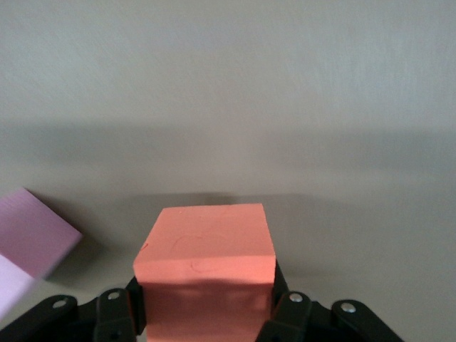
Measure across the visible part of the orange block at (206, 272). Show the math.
Actual span ~ 6.0 cm
Edges: (135, 272), (273, 272)
Apparent span = 273 - 135 = 138 px
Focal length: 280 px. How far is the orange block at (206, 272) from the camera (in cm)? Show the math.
Distance from the camera = focal length * actual span / apparent span = 280 * 6.0 / 138 = 12.2 cm
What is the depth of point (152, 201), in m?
0.22
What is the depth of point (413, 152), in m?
0.21
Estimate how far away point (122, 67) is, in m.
0.19
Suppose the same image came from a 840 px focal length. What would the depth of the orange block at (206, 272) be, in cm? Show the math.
Distance from the camera = focal length * actual span / apparent span = 840 * 6.0 / 138 = 36.5 cm
